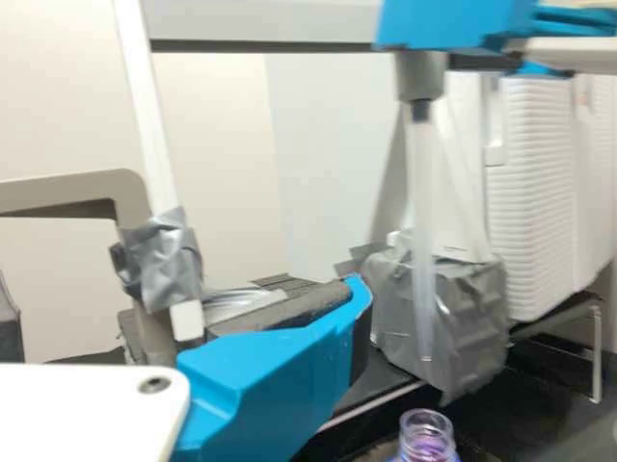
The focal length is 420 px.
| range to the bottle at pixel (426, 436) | 30 cm. |
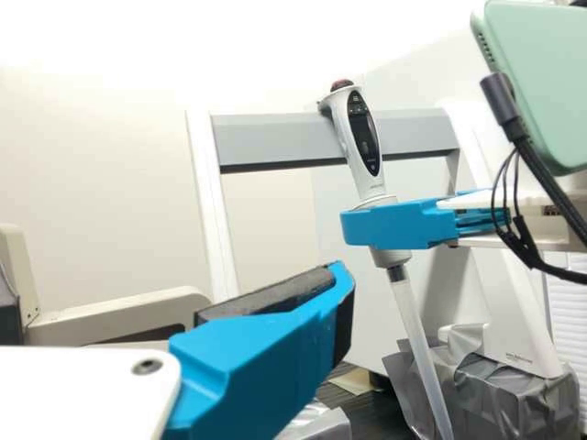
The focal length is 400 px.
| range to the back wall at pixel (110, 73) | 89 cm. |
